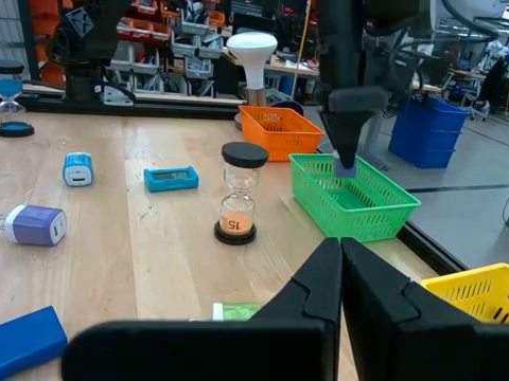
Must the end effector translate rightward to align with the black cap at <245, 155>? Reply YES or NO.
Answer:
NO
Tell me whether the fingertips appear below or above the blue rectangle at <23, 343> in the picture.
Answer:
above
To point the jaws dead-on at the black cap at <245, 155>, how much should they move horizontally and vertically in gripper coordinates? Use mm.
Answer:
69 mm to the left / 27 mm down
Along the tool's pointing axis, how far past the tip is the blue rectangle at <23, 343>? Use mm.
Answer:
72 mm
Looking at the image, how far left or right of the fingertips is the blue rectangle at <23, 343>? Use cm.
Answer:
18.9 cm to the left
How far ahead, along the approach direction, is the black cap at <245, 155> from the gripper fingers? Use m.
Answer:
0.232 m
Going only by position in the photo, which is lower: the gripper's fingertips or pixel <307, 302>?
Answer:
pixel <307, 302>
